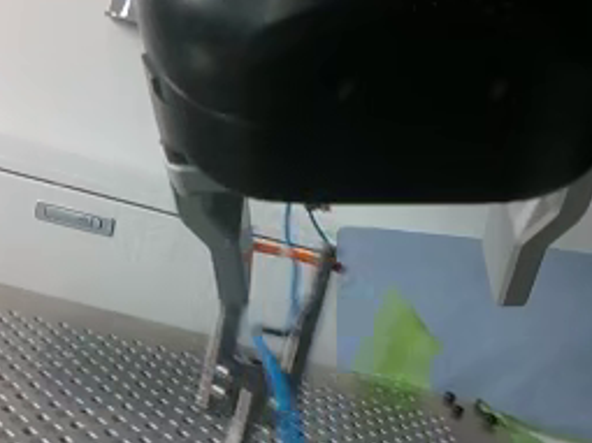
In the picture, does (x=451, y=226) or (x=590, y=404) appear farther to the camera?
(x=451, y=226)

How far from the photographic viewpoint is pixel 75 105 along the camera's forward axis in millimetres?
1310

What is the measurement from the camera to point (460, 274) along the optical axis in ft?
3.281

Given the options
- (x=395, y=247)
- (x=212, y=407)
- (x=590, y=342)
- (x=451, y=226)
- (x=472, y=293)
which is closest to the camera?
(x=212, y=407)

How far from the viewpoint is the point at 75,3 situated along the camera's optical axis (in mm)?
1290

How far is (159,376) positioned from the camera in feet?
1.702

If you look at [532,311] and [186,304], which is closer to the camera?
[532,311]

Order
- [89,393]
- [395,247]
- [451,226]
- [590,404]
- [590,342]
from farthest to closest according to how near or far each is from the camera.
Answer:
[451,226] > [395,247] > [590,342] > [590,404] > [89,393]

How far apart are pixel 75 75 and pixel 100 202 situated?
13.19 inches

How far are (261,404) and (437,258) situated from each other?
830 mm

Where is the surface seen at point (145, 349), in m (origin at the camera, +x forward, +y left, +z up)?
(0.567, 0.122, -0.103)

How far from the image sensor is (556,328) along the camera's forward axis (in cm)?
90.7

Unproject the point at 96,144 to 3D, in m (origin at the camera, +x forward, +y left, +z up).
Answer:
(1.318, 0.365, 0.139)

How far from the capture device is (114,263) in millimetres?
1097

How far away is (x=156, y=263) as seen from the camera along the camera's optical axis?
109.7 cm

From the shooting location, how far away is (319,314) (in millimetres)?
228

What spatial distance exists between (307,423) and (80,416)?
16.1 centimetres

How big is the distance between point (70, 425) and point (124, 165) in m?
0.924

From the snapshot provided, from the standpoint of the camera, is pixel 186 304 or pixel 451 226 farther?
pixel 451 226

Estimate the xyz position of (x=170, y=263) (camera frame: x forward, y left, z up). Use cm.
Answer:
(109.7, 19.4, -6.5)

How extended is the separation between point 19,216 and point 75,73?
0.338m

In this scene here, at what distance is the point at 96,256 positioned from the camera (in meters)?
1.095

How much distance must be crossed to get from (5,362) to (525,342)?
625mm
